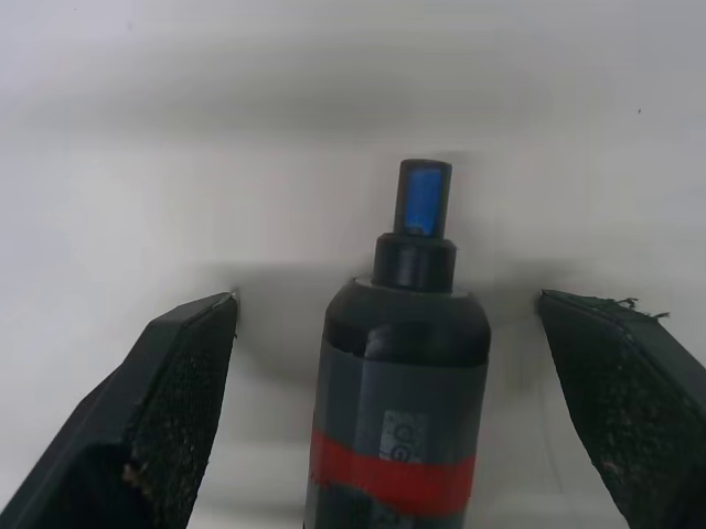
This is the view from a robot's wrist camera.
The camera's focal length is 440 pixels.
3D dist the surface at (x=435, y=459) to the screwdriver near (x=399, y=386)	1.6 cm.
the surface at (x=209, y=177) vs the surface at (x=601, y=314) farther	The surface at (x=209, y=177).
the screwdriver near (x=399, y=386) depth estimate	8.1 cm.
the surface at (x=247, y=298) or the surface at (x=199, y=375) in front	The surface at (x=199, y=375).
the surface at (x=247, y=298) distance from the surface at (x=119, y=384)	4.8 cm.
